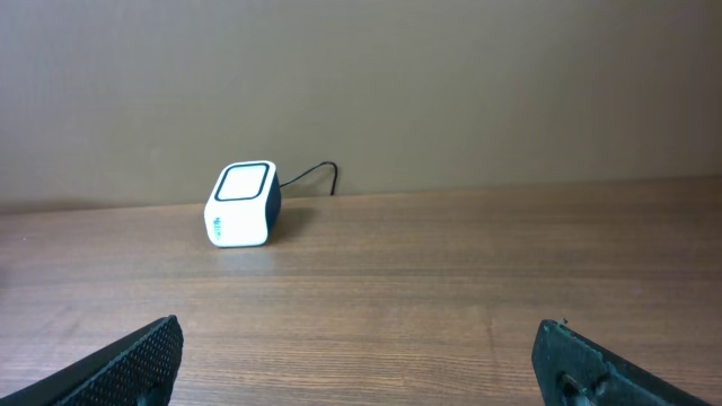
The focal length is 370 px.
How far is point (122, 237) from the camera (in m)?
0.587
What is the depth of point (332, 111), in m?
0.582
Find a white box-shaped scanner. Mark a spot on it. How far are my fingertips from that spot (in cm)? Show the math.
Where the fingertips would meet: pixel (356, 336), depth ≈ 9.5 cm
White box-shaped scanner: pixel (244, 201), depth ≈ 50.4 cm
Ahead = object depth - fingertip depth = 50.4 - 9.5 = 40.9 cm
Right of the fingertips ≈ -15.6 cm
Down from the fingertips ≈ -3.5 cm
Distance = √(ahead² + right² + down²) = √(40.9² + (-15.6)² + (-3.5)²) = 43.9 cm
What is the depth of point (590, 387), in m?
0.072
